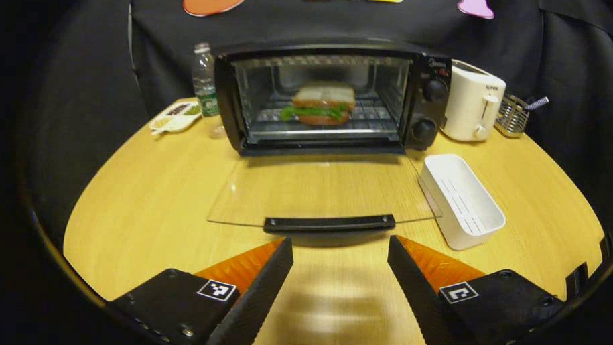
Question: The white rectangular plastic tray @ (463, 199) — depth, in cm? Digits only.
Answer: 23.6

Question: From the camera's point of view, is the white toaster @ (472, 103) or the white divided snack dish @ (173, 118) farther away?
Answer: white divided snack dish

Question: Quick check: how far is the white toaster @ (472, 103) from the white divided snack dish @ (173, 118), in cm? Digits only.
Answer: 74.5

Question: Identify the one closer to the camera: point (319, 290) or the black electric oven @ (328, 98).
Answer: point (319, 290)

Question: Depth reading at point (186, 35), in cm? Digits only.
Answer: 53.3

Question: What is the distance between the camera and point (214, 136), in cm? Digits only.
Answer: 42.4

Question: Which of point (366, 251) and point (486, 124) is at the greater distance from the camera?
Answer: point (486, 124)

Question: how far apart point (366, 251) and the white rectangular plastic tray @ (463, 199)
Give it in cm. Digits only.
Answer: 15.9

